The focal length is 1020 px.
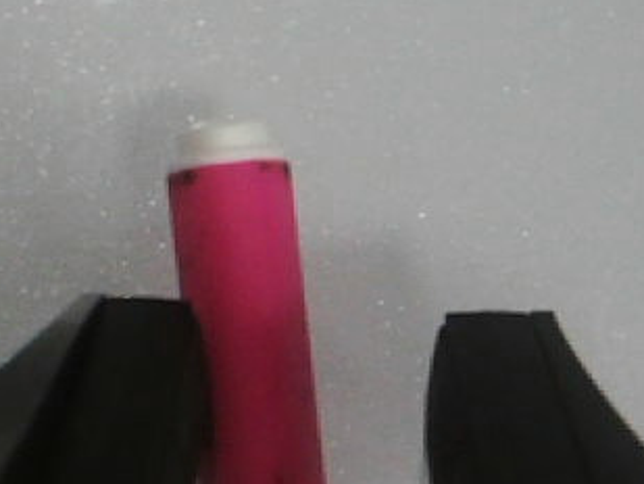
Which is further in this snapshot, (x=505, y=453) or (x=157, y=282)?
(x=157, y=282)

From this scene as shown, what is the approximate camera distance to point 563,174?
14.3 cm

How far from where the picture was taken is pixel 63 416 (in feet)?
0.313

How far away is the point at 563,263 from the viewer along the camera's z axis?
0.142 meters

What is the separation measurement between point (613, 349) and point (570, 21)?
46 mm

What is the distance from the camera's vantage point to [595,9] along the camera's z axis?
144 mm

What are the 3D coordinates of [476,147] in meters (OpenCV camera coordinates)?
(0.021, -0.013, 0.141)

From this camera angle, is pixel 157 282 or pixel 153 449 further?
pixel 157 282

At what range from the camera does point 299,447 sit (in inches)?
4.59

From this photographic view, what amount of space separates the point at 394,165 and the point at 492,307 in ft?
0.077

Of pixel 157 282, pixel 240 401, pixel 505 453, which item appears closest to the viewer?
pixel 505 453

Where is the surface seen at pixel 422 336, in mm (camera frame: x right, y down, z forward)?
(14, 13, 140)

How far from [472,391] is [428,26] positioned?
0.197ft

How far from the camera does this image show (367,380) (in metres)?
0.139

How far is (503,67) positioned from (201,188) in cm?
5.2

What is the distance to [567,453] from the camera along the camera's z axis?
0.091 m

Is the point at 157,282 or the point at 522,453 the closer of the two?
the point at 522,453

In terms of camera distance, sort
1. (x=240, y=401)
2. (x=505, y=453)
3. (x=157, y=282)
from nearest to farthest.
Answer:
(x=505, y=453) → (x=240, y=401) → (x=157, y=282)

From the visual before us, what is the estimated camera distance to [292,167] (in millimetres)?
138

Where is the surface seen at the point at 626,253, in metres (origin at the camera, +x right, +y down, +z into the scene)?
(0.042, 0.002, 0.143)

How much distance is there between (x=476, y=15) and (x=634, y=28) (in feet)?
0.076

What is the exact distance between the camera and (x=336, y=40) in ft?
0.457

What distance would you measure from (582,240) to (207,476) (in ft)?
0.200
